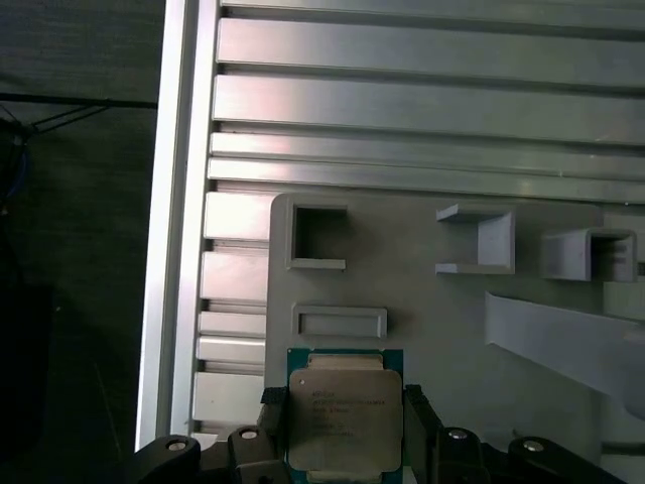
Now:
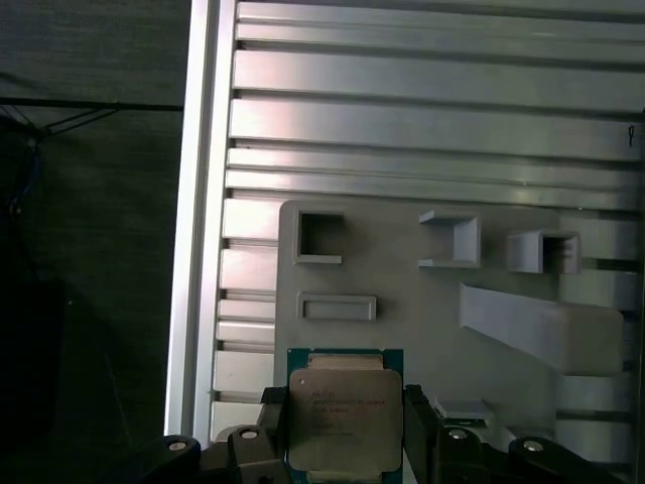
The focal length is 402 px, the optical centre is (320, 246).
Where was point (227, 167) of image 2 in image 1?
[210, 155]
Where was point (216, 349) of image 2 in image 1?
[196, 370]
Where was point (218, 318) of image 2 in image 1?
[198, 333]
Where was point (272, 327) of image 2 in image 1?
[262, 344]
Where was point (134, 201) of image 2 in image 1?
[126, 202]
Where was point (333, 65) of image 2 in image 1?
[334, 35]
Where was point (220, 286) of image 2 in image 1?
[201, 296]
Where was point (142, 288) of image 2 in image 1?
[134, 294]
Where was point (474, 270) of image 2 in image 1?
[504, 277]
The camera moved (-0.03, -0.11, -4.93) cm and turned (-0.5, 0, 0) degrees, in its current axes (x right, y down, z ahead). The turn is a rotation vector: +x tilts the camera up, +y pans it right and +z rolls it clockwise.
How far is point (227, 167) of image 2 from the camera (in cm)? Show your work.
Same point in image 1: (210, 155)
Lens distortion: small
Corrected for the turn = (210, 155) rotated by (0.5, 0, 0) degrees = (210, 151)
Parallax in x = 210 - 227 = -17 px
Pixels from centre = 210 - 320 = -110 px
Depth = (focal length * move right - pixels from centre * move ahead) / parallax = (402 * (-0.03) - (-110) * (-4.93)) / (-17) = (-12.06 - 542.3) / (-17) = -554.36 / (-17) = 32.6 cm
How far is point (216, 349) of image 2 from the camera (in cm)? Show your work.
Same point in image 1: (196, 370)
Lens distortion: small
Corrected for the turn = (196, 370) rotated by (0.5, 0, 0) degrees = (196, 366)
Parallax in x = 196 - 216 = -20 px
Pixels from centre = 196 - 320 = -124 px
Depth = (focal length * move right - pixels from centre * move ahead) / parallax = (402 * (-0.03) - (-124) * (-4.93)) / (-20) = (-12.06 - 611.32) / (-20) = -623.38 / (-20) = 31.2 cm
